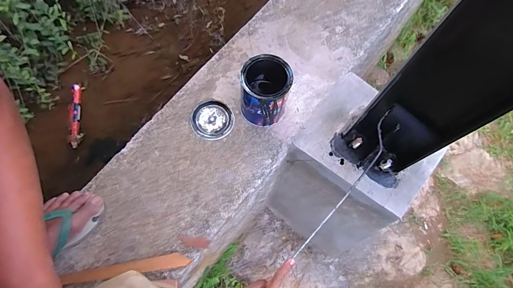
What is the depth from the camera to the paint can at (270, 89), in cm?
67.9
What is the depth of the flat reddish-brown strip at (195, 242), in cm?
64.5
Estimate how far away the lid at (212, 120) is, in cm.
72.0
